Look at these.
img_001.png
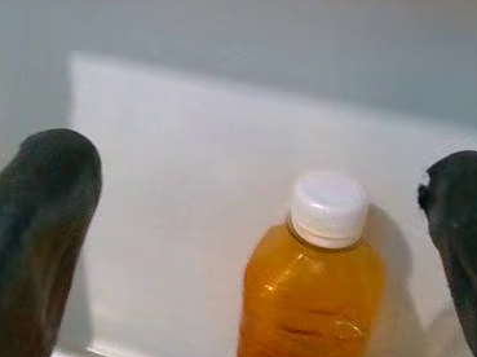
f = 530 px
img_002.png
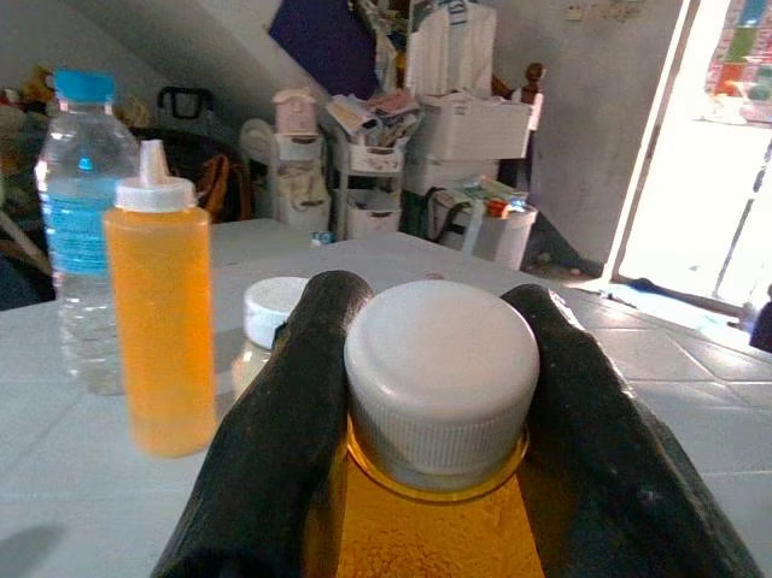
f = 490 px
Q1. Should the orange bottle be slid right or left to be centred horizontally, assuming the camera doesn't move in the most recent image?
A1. right

